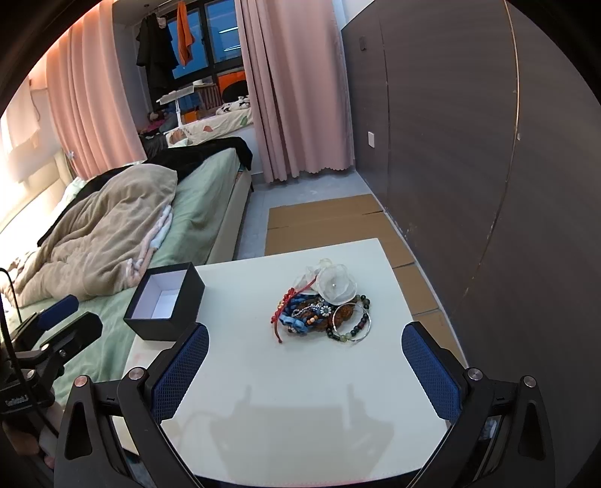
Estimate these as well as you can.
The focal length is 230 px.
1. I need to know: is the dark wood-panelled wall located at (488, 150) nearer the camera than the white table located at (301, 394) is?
Nope
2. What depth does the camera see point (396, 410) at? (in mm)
196
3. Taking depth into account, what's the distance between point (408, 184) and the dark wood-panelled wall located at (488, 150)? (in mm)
531
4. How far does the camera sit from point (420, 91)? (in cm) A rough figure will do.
58
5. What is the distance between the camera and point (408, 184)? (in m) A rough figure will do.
0.91
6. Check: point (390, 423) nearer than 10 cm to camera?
Nope
